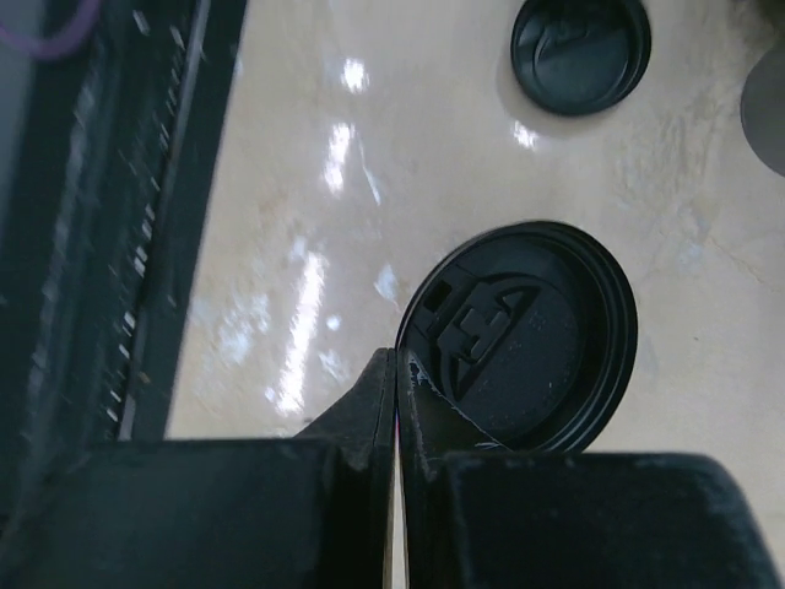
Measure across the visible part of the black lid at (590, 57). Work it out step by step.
Real size ≈ 8.9 cm
Endpoints: (512, 57), (648, 57)
Apparent size = 648 - 512 = 136 px
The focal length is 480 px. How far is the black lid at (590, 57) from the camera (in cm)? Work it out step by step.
Depth = focal length × real size / apparent size = 480 × 8.9 / 136 = 31.4 cm
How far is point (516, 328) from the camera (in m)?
0.169
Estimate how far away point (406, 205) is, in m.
0.348
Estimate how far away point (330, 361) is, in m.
0.350
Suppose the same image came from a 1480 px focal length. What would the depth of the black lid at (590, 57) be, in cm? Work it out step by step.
Depth = focal length × real size / apparent size = 1480 × 8.9 / 136 = 96.9 cm
